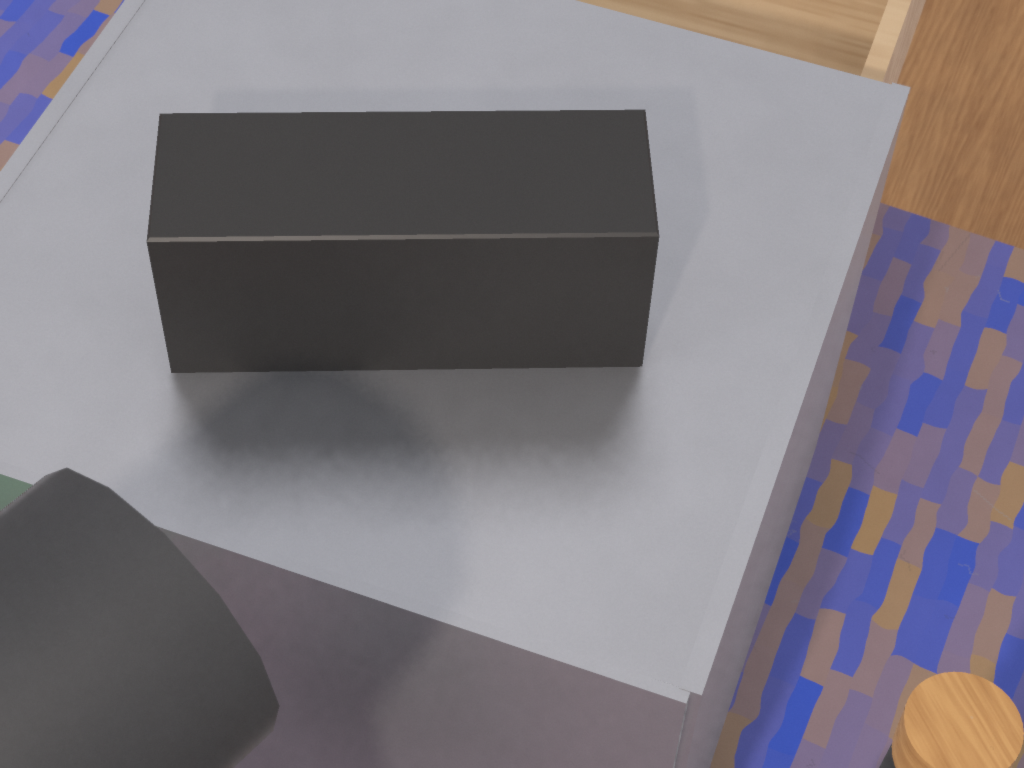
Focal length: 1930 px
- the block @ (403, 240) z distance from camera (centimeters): 52.8
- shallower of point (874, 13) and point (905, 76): point (874, 13)
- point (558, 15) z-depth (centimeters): 67.0
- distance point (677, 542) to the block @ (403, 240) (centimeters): 11.4
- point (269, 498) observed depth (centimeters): 54.7
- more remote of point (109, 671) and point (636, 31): point (636, 31)
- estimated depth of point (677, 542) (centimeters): 54.1
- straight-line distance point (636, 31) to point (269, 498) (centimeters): 22.4
